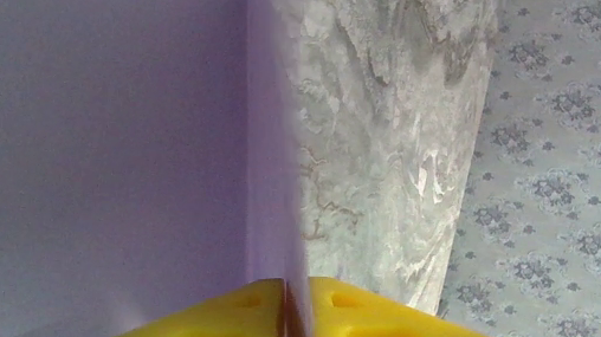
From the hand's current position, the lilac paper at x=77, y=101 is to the left.
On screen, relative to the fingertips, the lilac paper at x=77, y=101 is higher.
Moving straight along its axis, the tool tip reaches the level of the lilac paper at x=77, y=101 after 0.8 inches.
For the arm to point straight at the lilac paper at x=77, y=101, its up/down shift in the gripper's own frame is 1.4 inches up.
